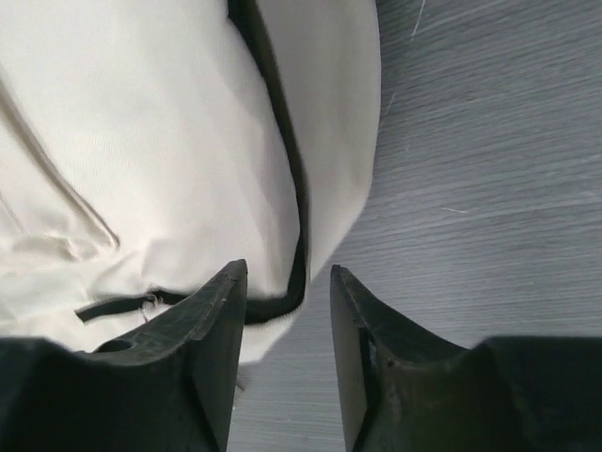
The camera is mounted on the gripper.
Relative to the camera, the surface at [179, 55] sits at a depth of 169 millimetres.
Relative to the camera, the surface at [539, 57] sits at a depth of 164 millimetres.
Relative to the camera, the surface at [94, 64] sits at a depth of 190 millimetres.
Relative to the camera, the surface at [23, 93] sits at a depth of 209 millimetres.
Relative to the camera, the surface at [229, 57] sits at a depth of 160 millimetres.
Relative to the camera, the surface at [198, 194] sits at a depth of 208 millimetres.
